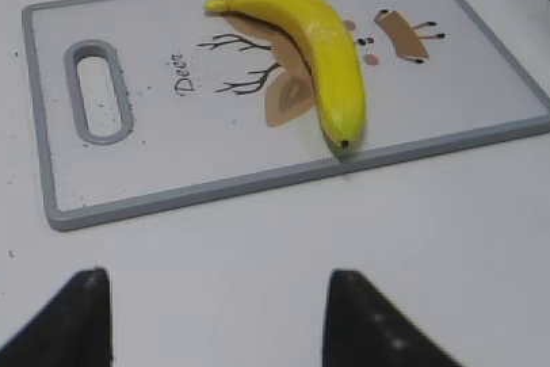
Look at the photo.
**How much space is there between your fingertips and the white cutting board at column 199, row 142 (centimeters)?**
Estimated at 32.6 cm.

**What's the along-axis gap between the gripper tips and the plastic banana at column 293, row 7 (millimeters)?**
Close to 396 mm.

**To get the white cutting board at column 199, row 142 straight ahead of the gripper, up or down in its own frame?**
Move the gripper down.

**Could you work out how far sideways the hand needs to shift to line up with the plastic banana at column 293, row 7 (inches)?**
About 2.4 in right, I think.

